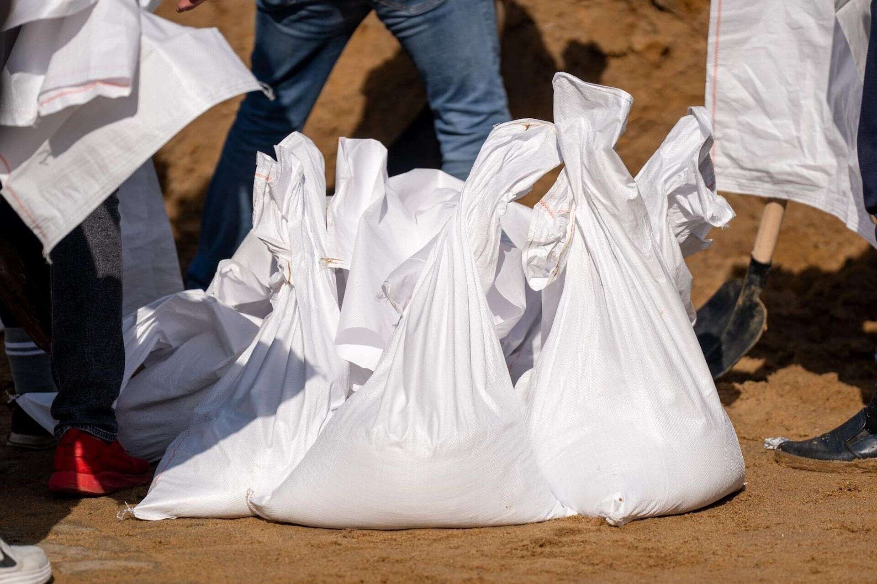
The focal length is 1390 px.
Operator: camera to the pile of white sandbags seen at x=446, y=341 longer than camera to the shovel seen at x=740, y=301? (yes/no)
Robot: no
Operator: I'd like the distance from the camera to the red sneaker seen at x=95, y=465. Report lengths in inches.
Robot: 97.3 inches
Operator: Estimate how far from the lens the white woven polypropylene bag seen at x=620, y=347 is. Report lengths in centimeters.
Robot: 235.8 centimeters
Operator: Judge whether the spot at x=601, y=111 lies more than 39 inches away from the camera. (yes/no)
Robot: yes
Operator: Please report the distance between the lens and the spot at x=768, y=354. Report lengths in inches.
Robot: 135.9 inches
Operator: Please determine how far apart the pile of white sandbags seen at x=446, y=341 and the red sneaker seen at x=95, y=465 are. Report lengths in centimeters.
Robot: 67.9 centimeters
